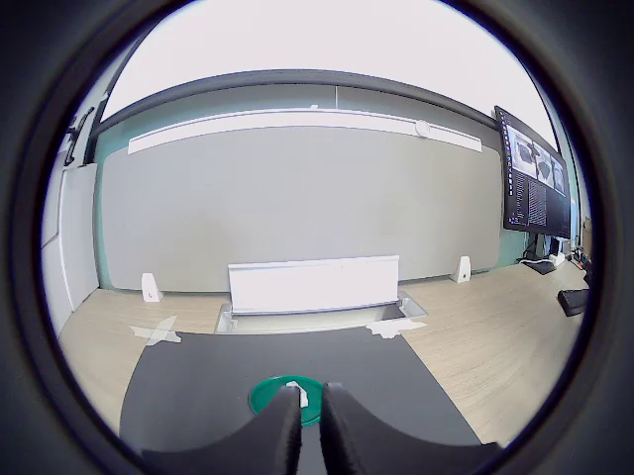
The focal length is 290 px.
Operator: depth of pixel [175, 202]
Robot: 0.441 m
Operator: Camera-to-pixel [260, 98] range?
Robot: 0.459 m
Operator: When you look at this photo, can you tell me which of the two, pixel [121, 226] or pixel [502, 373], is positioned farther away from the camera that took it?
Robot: Pixel [121, 226]
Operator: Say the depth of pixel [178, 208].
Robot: 0.445 m
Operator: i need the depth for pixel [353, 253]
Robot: 0.522 m
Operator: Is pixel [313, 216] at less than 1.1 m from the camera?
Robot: Yes
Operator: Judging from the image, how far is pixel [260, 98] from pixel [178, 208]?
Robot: 0.261 m
